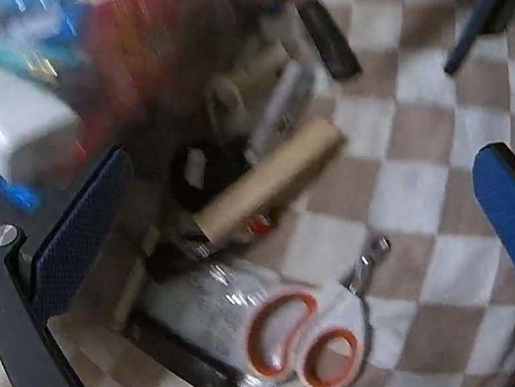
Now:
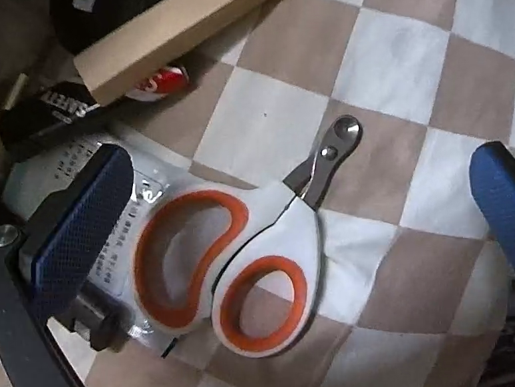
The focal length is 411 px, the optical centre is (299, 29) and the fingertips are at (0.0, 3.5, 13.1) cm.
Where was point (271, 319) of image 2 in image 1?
[336, 368]
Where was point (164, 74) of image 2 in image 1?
[255, 220]
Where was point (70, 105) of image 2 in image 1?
[196, 247]
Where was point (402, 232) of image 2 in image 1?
[422, 307]
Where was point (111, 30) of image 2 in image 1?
[216, 194]
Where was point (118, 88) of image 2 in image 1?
[226, 233]
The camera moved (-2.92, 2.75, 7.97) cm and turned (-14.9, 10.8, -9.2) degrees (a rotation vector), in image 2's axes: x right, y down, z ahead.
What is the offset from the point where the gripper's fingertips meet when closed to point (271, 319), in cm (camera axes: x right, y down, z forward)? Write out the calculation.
Match in image 1: (336, 368)
Lens distortion: too large to triangulate
Estimated depth ≈ 11.9 cm
Right of the camera ≈ -1.0 cm
Down from the camera ≈ 10.3 cm
From the fingertips = (right, down, depth) − fingertips = (-1.0, 10.3, 11.9) − (0.0, 3.5, 13.1) = (-1.0, 6.8, -1.2) cm
Would closing now pinch that exact spot? no
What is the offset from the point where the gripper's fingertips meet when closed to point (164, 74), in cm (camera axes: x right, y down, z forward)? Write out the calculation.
Match in image 1: (255, 220)
Lens distortion: too large to triangulate
Estimated depth ≈ 15.0 cm
Right of the camera ≈ -5.1 cm
Down from the camera ≈ 1.7 cm
From the fingertips = (right, down, depth) − fingertips = (-5.1, 1.7, 15.0) − (0.0, 3.5, 13.1) = (-5.1, -1.8, 1.9) cm
Would closing now pinch that exact spot? no
